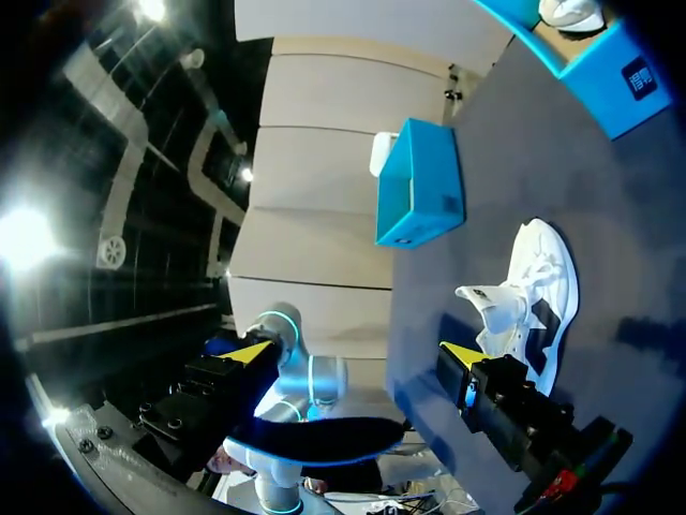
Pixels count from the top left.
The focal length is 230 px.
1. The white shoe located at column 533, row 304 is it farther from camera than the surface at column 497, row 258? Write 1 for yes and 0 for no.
0
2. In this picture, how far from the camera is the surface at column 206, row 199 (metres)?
4.582 metres.
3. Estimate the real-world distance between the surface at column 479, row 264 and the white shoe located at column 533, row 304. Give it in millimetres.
235 millimetres.
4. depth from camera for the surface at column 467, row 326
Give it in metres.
0.453 metres.
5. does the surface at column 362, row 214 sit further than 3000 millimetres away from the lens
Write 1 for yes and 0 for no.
0
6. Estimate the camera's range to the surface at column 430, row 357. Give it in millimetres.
605 millimetres.
